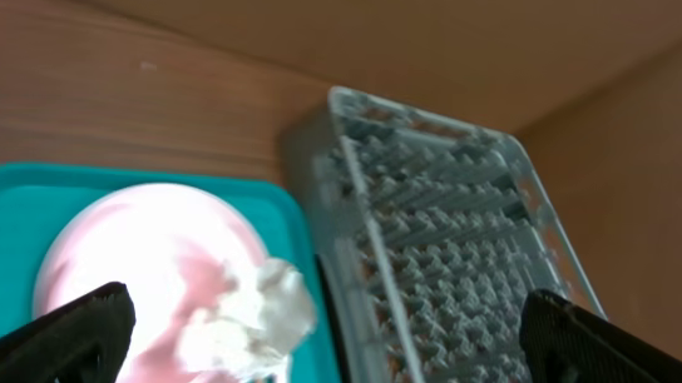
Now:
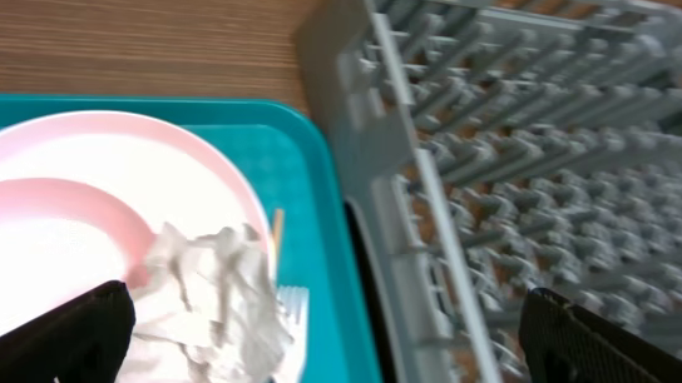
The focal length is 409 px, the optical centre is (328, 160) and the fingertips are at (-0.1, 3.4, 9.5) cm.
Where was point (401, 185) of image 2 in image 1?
[353, 244]
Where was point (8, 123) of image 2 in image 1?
[116, 187]
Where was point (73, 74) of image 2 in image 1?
[139, 155]
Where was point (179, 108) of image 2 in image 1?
[214, 184]
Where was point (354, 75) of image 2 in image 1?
[324, 171]
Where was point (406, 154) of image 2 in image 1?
[360, 224]
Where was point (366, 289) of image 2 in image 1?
[329, 313]
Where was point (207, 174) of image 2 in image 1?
[235, 230]
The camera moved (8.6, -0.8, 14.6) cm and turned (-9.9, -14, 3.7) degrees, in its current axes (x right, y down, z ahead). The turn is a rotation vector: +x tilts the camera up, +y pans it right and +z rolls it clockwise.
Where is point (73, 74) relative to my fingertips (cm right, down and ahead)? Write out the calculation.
Match in image 1: (139, 155)
Lens distortion: small
Corrected for the turn = (139, 155) rotated by (9.9, 14, -3.7) degrees = (246, 95)
Disparity in x = 246 - 73 = 173 px
Pixels from centre = 246 - 328 = -82 px
Depth = (focal length × move right - pixels from centre × move ahead) / disparity = (409 × 8.6 - (-82) × 14.6) / 173 = (3517.4 - (-1197.2)) / 173 = 4714.6 / 173 = 27.3 cm
Right of the camera ≈ -17.2 cm
Down from the camera ≈ -5.8 cm
Offset = (right, down, depth) - fingertips = (-17.2, -5.8, 27.3) - (-0.1, 3.4, 9.5) = (-17.1, -9.2, 17.8) cm
Between the fingers? no
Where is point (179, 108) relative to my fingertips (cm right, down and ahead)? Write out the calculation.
Match in image 1: (214, 184)
Lens distortion: small
Corrected for the turn = (214, 184) rotated by (9.9, 14, -3.7) degrees = (316, 117)
Disparity in x = 316 - 179 = 137 px
Pixels from centre = 316 - 328 = -12 px
Depth = (focal length × move right - pixels from centre × move ahead) / disparity = (409 × 8.6 - (-12) × 14.6) / 137 = (3517.4 - (-175.2)) / 137 = 3692.6 / 137 = 27.0 cm
Right of the camera = (x - centre x) × depth / focal length = (179 - 328) × 27.0 / 409 = -9.8 cm
Down from the camera = (y - centre y) × depth / focal length = (108 - 160) × 27.0 / 409 = -3.4 cm
Offset = (right, down, depth) - fingertips = (-9.8, -3.4, 27.0) - (-0.1, 3.4, 9.5) = (-9.7, -6.8, 17.5) cm
Between the fingers? no
